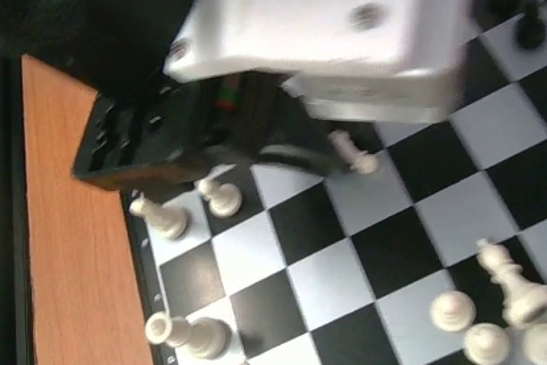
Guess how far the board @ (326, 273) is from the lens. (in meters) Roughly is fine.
0.23 m.
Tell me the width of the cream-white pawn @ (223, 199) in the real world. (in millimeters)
Something like 18 mm.
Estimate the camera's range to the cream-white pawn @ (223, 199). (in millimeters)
Looks like 249 mm.
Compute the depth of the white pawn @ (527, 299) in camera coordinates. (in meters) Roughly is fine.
I'd say 0.18 m.
